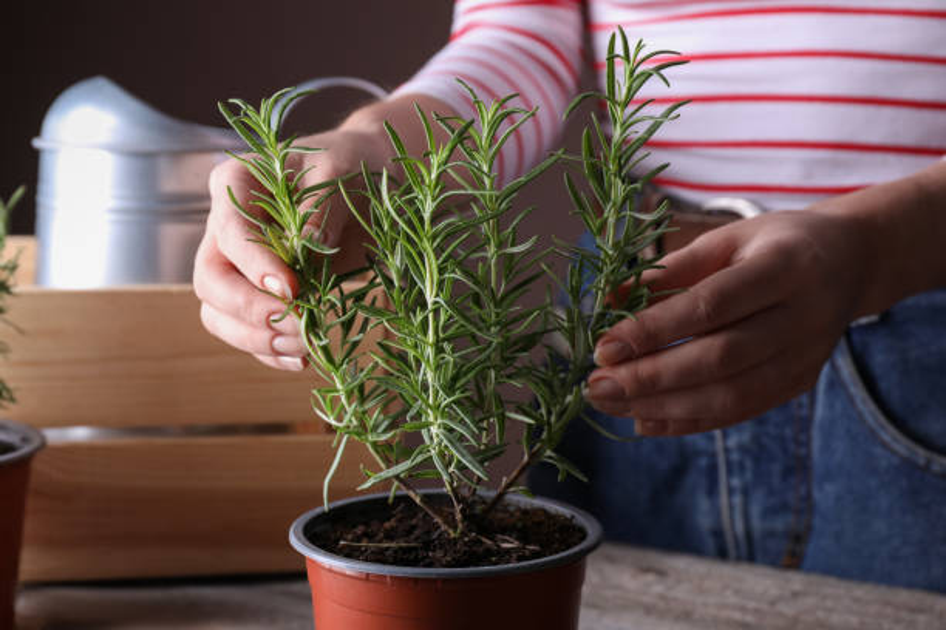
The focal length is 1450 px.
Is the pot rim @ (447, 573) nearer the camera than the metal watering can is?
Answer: Yes.
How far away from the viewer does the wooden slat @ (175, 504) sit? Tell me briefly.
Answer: Maybe 0.879 m.
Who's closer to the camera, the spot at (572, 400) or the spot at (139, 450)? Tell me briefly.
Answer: The spot at (572, 400) is closer.
